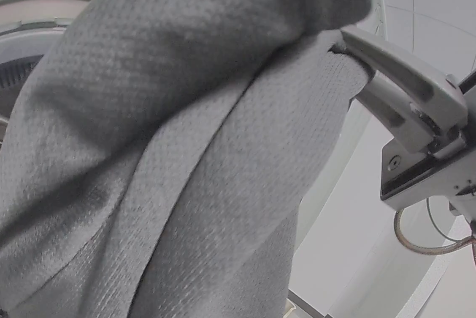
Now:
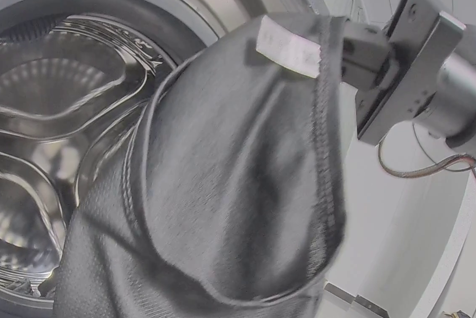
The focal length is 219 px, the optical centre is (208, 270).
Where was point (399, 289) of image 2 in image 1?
[367, 316]
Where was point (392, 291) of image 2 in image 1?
[361, 317]
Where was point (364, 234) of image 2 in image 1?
[343, 257]
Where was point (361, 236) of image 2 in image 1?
[339, 259]
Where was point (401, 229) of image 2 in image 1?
[379, 259]
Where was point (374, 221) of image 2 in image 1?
[354, 246]
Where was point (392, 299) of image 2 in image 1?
out of view
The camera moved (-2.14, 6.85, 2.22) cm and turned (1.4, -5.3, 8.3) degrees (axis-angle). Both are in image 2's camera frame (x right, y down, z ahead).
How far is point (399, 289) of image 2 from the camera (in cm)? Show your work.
In image 1: (367, 316)
Lens distortion: too large to triangulate
Depth ~ 186.5 cm
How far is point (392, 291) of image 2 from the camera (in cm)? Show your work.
In image 1: (361, 317)
Lens distortion: too large to triangulate
Depth ~ 194.4 cm
